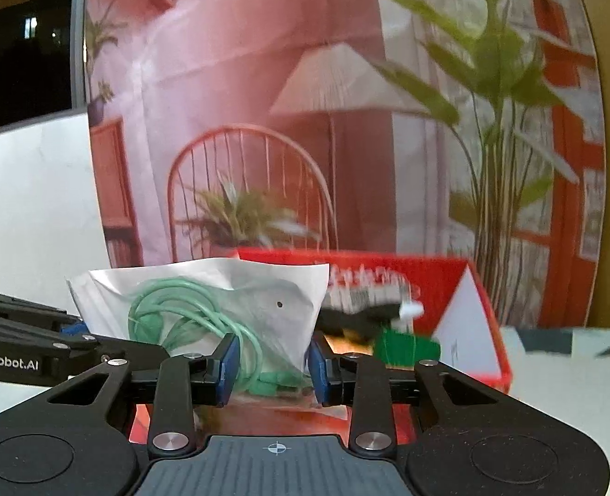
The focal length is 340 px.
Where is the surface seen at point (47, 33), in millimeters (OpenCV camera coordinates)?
(-1077, -951, 962)

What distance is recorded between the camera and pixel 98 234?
1.05 meters

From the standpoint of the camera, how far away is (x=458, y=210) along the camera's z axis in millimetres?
565

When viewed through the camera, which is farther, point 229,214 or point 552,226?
point 229,214

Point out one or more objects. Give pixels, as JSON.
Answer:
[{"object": "box", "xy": [465, 305]}]

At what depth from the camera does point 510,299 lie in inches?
21.90

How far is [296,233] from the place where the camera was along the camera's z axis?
698 mm

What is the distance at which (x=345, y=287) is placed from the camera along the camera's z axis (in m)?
0.44

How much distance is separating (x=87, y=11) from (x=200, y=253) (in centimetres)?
90.2

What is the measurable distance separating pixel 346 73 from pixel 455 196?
0.29 m

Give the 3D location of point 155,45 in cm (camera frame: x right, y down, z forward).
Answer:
(-36.0, -51.3, 69.7)

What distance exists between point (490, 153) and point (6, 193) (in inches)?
55.22

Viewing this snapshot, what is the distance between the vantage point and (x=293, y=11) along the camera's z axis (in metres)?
0.56

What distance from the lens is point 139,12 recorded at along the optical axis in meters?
0.69

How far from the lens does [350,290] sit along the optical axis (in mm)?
440

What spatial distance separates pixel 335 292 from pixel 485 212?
31.6cm

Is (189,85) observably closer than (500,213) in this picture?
No

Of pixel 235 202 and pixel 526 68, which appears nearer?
pixel 526 68
